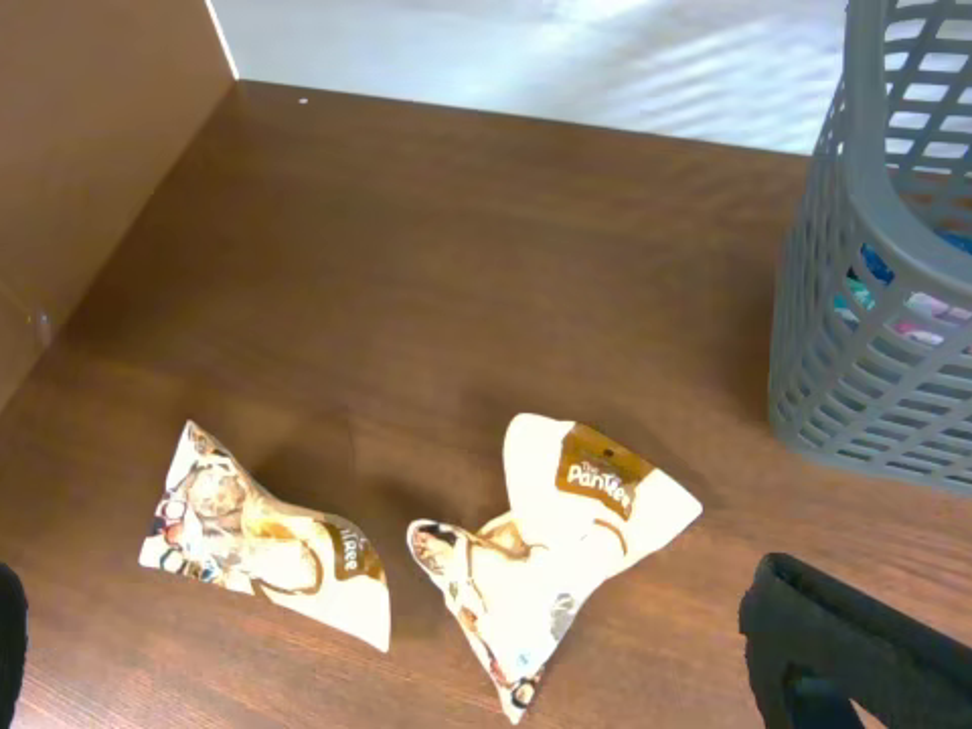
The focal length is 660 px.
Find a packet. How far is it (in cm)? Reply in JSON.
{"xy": [266, 547], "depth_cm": 48.2}
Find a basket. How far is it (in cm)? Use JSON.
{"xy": [914, 363], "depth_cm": 34.3}
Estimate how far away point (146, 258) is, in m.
0.712
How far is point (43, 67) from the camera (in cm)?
59.5
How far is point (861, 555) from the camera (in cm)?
47.4
